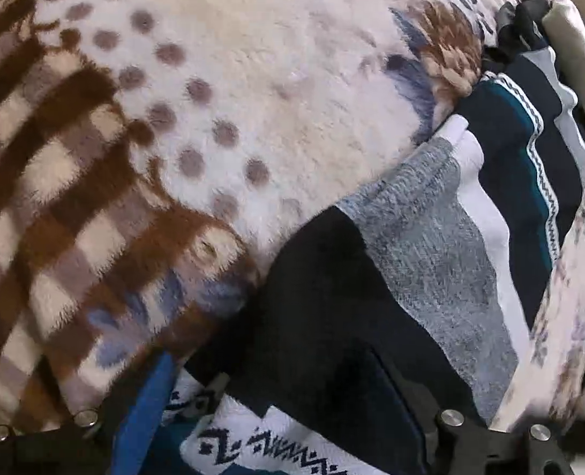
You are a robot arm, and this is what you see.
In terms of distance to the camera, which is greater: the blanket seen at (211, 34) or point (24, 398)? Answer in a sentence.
I'd go with the blanket seen at (211, 34).
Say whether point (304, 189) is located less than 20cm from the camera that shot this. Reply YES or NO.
YES
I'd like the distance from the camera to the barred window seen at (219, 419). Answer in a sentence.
I can't find the barred window in this picture.
